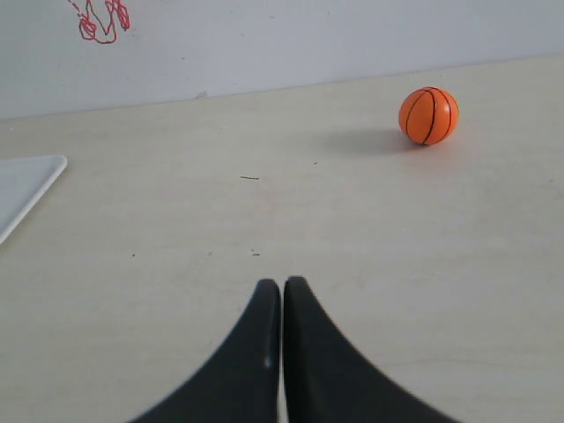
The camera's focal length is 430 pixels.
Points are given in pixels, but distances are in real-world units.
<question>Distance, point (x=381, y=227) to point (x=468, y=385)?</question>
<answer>14.7 centimeters</answer>
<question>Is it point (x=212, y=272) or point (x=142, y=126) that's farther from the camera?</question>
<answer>point (x=142, y=126)</answer>
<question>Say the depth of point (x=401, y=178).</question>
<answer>43.0 centimeters</answer>
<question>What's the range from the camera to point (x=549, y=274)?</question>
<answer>31.1 centimeters</answer>
